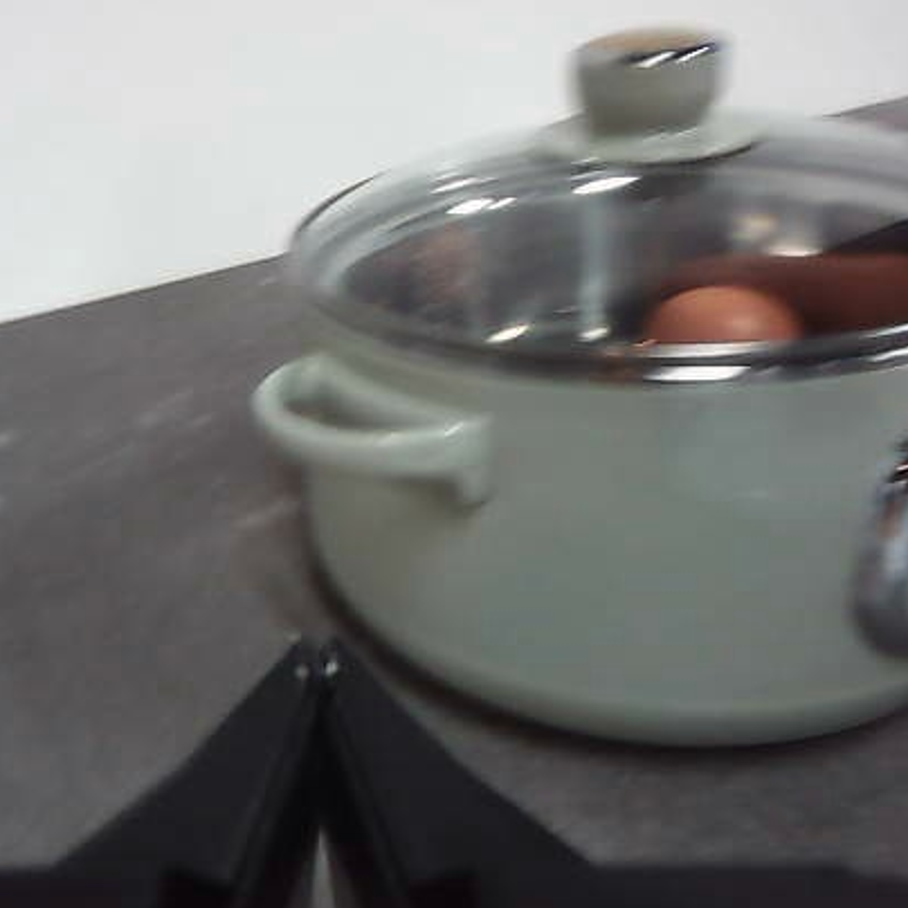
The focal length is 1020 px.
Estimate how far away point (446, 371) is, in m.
0.262
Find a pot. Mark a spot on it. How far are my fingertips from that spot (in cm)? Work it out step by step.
Where the fingertips would meet: at (317, 672), depth ≈ 13.3 cm
Pot: at (702, 538), depth ≈ 25.3 cm
Forward = object depth − fingertip depth = 25.3 − 13.3 = 12.0 cm
Right of the fingertips ≈ 9.5 cm
Down from the fingertips ≈ -0.9 cm
Total distance = √(forward² + right² + down²) = √(12.0² + 9.5² + (-0.9)²) = 15.3 cm
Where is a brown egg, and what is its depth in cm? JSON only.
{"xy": [713, 313], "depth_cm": 39.2}
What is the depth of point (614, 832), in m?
0.291
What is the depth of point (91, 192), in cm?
73.2
